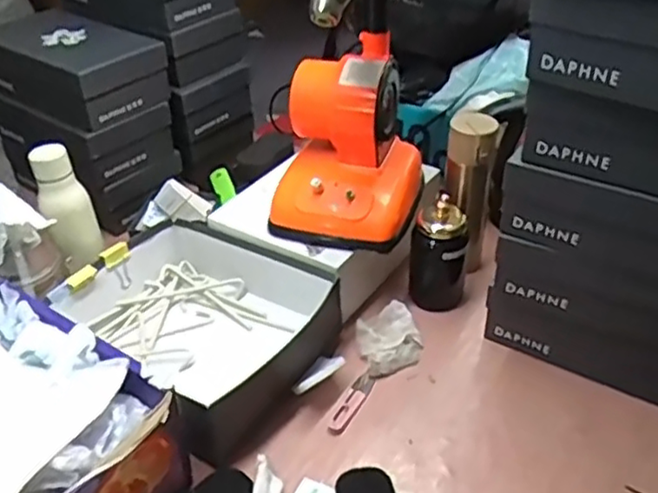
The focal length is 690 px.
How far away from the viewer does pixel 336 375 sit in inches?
33.96

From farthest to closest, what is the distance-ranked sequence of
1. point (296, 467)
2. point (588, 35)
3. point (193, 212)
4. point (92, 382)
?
point (193, 212) > point (296, 467) > point (92, 382) > point (588, 35)

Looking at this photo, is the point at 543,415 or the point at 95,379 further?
the point at 543,415

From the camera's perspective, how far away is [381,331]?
88.8 centimetres

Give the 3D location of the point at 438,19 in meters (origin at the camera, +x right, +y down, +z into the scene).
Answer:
(0.207, -0.429, 1.300)

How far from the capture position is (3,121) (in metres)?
1.166

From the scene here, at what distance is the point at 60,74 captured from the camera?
97.5 cm

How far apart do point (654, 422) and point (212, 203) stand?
27.64 inches

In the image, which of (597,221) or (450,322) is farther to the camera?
(450,322)

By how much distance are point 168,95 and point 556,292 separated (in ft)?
2.192

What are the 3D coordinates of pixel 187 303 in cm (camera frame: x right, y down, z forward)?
(-19.9, 8.0, 97.0)

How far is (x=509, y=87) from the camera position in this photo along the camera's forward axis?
1098 millimetres

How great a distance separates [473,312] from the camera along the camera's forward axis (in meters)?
0.960

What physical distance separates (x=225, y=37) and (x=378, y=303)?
1.779 feet

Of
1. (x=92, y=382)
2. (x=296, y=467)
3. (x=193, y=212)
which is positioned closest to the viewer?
(x=92, y=382)

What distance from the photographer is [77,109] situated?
99.1 centimetres

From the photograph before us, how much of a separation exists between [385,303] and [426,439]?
0.715 feet

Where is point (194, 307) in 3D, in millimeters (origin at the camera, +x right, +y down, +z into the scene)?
(-189, 86, 963)

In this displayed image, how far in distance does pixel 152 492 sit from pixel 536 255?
0.480 metres

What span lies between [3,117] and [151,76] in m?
0.295

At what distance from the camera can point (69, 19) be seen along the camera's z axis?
1.089 meters

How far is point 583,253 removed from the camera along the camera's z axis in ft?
2.412

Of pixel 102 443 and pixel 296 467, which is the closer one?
pixel 102 443
